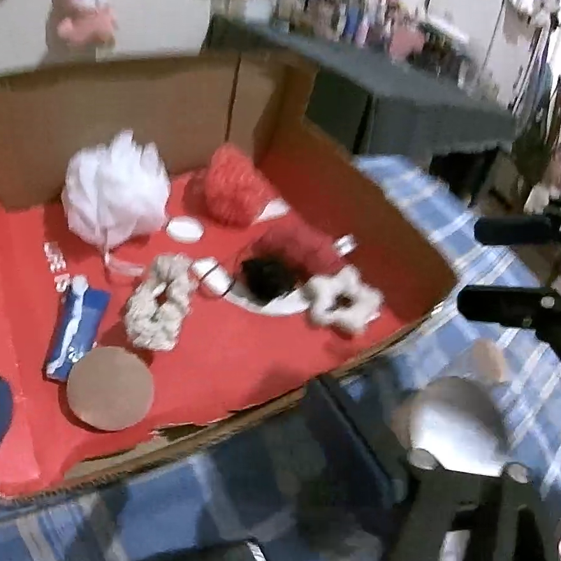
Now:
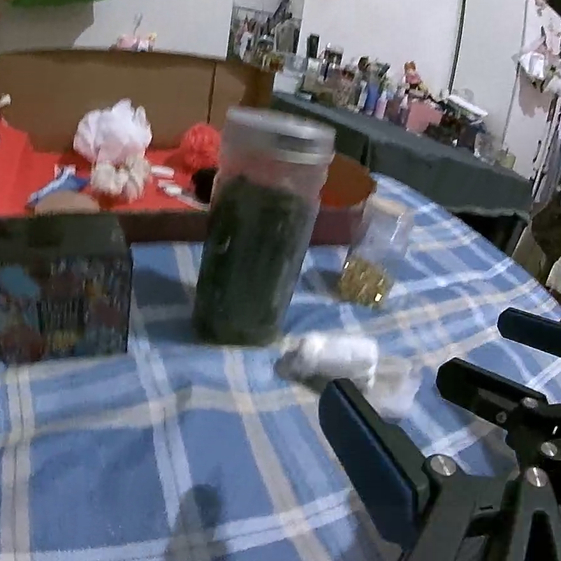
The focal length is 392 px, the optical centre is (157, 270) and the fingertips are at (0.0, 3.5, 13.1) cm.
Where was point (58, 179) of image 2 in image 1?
[72, 307]
